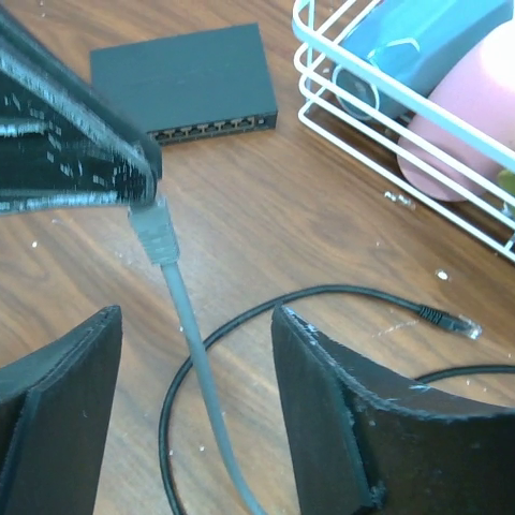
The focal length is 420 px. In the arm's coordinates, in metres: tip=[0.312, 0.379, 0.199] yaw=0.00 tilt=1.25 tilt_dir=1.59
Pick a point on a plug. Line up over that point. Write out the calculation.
Plug: at (157, 232)
Spot straight below the gripper: (216, 374)
Gap right in the picture ≈ -0.012 m
Gap up in the picture ≈ 0.027 m
Picture right, in the arm's axes = (cos(yaw), sin(yaw)) = (cos(0.00), sin(0.00)) = (1.000, 0.000)
Picture up, in the arm's axes = (-sin(yaw), cos(yaw)) = (0.000, 1.000)
Move = gap right × picture right + gap up × picture up = -0.012 × (1.000, 0.000) + 0.027 × (0.000, 1.000) = (-0.012, 0.027) m
Target = tip + move = (0.312, 0.379) + (-0.012, 0.027) = (0.300, 0.406) m
Distance to move = √((-0.012)² + 0.027²) = 0.030 m
Lined up before the move (within 0.02 m)? 0.030 ≥ 0.02, so no
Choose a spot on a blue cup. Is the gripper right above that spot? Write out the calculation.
Blue cup: at (426, 38)
Spot straight below the gripper: (216, 374)
Gap right in the picture ≈ 0.151 m
Gap up in the picture ≈ 0.207 m
Picture right, in the arm's axes = (cos(yaw), sin(yaw)) = (cos(0.00), sin(0.00)) = (1.000, 0.000)
Picture up, in the arm's axes = (-sin(yaw), cos(yaw)) = (0.000, 1.000)
Move = gap right × picture right + gap up × picture up = 0.151 × (1.000, 0.000) + 0.207 × (0.000, 1.000) = (0.151, 0.207) m
Target = tip + move = (0.312, 0.379) + (0.151, 0.207) = (0.463, 0.586) m
Distance to move = √(0.151² + 0.207²) = 0.256 m
Lined up (within 0.02 m)? 0.256 ≥ 0.02, so no
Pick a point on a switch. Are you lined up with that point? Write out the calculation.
Switch: at (186, 77)
Spot straight below the gripper: (216, 374)
Gap right in the picture ≈ -0.021 m
Gap up in the picture ≈ 0.250 m
Picture right, in the arm's axes = (cos(yaw), sin(yaw)) = (cos(0.00), sin(0.00)) = (1.000, 0.000)
Picture up, in the arm's axes = (-sin(yaw), cos(yaw)) = (0.000, 1.000)
Move = gap right × picture right + gap up × picture up = -0.021 × (1.000, 0.000) + 0.250 × (0.000, 1.000) = (-0.021, 0.250) m
Target = tip + move = (0.312, 0.379) + (-0.021, 0.250) = (0.291, 0.629) m
Distance to move = √((-0.021)² + 0.250²) = 0.251 m
Lined up (within 0.02 m)? 0.251 ≥ 0.02, so no
